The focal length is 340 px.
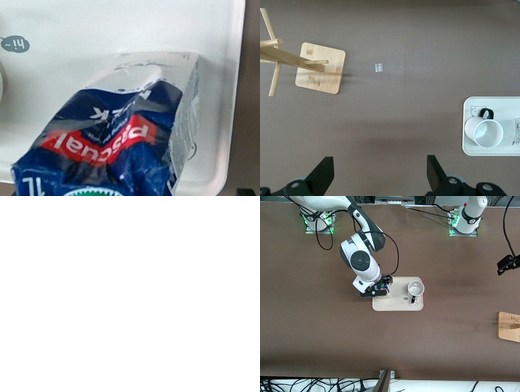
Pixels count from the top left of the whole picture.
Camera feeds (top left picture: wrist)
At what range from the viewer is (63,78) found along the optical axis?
1.044 feet

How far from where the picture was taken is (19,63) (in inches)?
12.72

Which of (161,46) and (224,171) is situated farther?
(224,171)

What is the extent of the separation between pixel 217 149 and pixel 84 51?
0.492 feet

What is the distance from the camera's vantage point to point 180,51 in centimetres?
28.5

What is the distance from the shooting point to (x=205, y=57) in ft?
0.92

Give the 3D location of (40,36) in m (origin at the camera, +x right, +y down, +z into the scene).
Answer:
(-0.080, -0.056, 0.309)

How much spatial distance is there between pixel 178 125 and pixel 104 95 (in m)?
0.04

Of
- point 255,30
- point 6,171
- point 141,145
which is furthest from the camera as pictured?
point 6,171

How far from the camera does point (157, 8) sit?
10.93 inches

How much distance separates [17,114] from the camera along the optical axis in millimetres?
342

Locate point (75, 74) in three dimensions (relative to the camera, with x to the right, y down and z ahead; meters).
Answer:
(-0.049, -0.022, 0.314)

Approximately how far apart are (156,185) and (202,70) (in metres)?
0.19

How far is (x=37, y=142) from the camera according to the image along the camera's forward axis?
13.5 centimetres

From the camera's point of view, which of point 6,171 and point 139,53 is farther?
point 6,171

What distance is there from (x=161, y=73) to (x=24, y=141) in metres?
0.21

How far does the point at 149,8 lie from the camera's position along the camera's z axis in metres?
0.28
